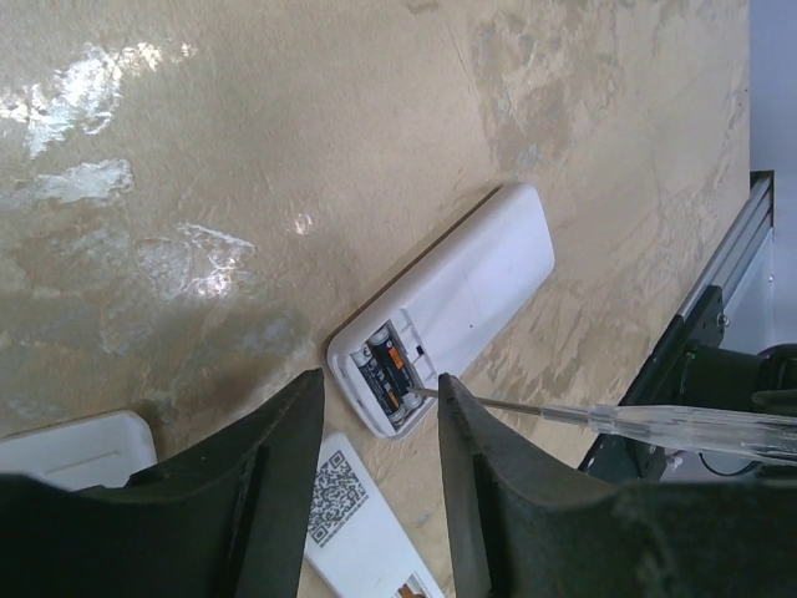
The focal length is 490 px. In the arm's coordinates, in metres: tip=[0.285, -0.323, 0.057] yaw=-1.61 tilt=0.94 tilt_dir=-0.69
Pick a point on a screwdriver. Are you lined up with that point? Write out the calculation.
Screwdriver: at (760, 436)
Going straight down, the gripper lands at: (305, 354)
Gap right in the picture ≈ 0.060 m
Gap up in the picture ≈ -0.007 m
Picture right, in the arm's axes = (cos(yaw), sin(yaw)) = (cos(-1.61), sin(-1.61)) = (-0.039, -0.999)
Picture up, in the arm's axes = (-sin(yaw), cos(yaw)) = (0.999, -0.039)
Move = gap right * picture right + gap up * picture up = 0.060 * (-0.039, -0.999) + (-0.007) * (0.999, -0.039) = (-0.009, -0.060) m
New position = tip + move = (0.285, -0.323) + (-0.009, -0.060) = (0.276, -0.383) m
Distance to move = sqrt((-0.009)^2 + (-0.060)^2) = 0.061 m
Lined up (within 0.02 m)? 0.061 >= 0.02, so no
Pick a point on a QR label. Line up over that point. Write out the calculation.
QR label: at (339, 492)
Going straight down, the gripper lands at: (305, 354)
Gap right in the picture ≈ 0.002 m
Gap up in the picture ≈ -0.049 m
Picture right, in the arm's axes = (cos(yaw), sin(yaw)) = (cos(-1.61), sin(-1.61)) = (-0.039, -0.999)
Picture up, in the arm's axes = (-sin(yaw), cos(yaw)) = (0.999, -0.039)
Move = gap right * picture right + gap up * picture up = 0.002 * (-0.039, -0.999) + (-0.049) * (0.999, -0.039) = (-0.049, 0.000) m
New position = tip + move = (0.285, -0.323) + (-0.049, 0.000) = (0.236, -0.323) m
Distance to move = sqrt((-0.049)^2 + 0.000^2) = 0.049 m
Lined up before the move (within 0.02 m)? 0.049 >= 0.02, so no
